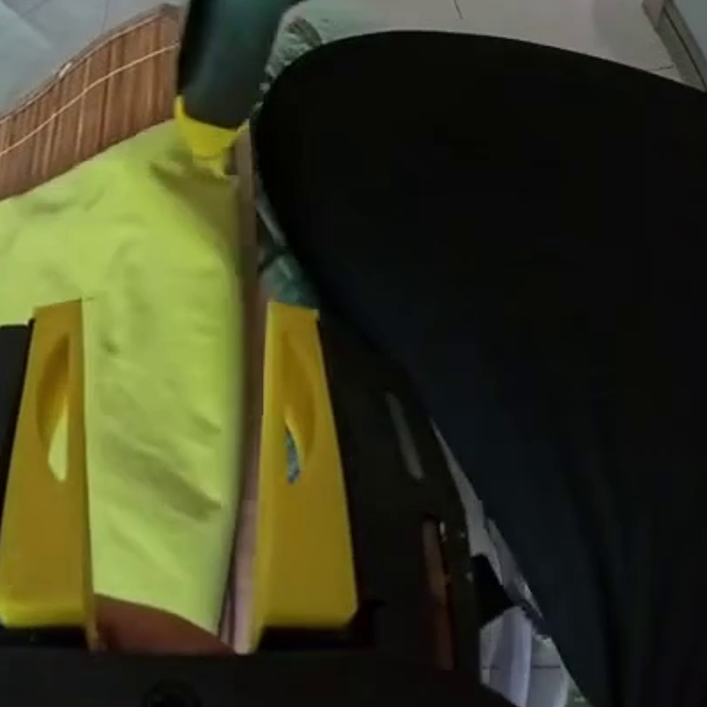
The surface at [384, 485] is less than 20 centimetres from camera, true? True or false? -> True
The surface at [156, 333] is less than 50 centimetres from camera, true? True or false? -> True
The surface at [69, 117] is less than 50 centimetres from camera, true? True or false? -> True
